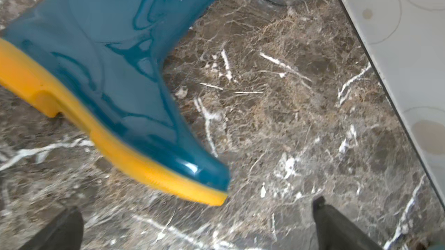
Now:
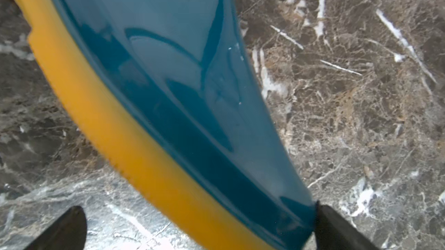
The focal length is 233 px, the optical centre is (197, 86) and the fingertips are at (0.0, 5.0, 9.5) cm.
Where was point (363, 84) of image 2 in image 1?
[266, 96]
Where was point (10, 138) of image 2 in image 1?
[71, 194]
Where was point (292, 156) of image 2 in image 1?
[235, 153]
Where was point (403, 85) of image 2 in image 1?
[290, 89]
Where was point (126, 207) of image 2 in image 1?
[144, 214]
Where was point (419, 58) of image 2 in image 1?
[295, 70]
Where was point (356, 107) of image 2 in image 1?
[265, 112]
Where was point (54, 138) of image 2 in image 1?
[94, 186]
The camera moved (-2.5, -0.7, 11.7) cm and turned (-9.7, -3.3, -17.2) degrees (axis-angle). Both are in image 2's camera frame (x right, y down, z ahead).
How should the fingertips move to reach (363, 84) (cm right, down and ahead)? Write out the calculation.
In image 1: (266, 96)
Lens distortion: small
Corrected for the turn = (266, 96) rotated by (9.7, 3.3, 17.2) degrees = (280, 79)
Disparity in x = 280 - 363 = -83 px
Pixels from centre = 280 - 197 = 83 px
Depth = (focal length × move right - pixels from centre × move ahead) / disparity = (233 × (-2.5) - 83 × 11.7) / (-83) = (-582.5 - 971.1) / (-83) = -1553.6 / (-83) = 18.7 cm
Right of the camera ≈ 13.5 cm
Down from the camera ≈ -0.2 cm
Offset = (right, down, depth) - fingertips = (13.5, -0.2, 18.7) - (0.0, 5.0, 9.5) = (13.5, -5.2, 9.2) cm
Between the fingers? no
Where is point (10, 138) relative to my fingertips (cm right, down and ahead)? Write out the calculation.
In image 1: (71, 194)
Lens distortion: small
Corrected for the turn = (71, 194) rotated by (9.7, 3.3, 17.2) degrees = (75, 111)
Disparity in x = 75 - 10 = 65 px
Pixels from centre = 75 - 197 = -122 px
Depth = (focal length × move right - pixels from centre × move ahead) / disparity = (233 × (-2.5) - (-122) × 11.7) / 65 = (-582.5 - (-1427.4)) / 65 = 844.9 / 65 = 13.0 cm
Right of the camera ≈ -10.4 cm
Down from the camera ≈ 2.7 cm
Offset = (right, down, depth) - fingertips = (-10.4, 2.7, 13.0) - (0.0, 5.0, 9.5) = (-10.4, -2.3, 3.5) cm
Between the fingers? no
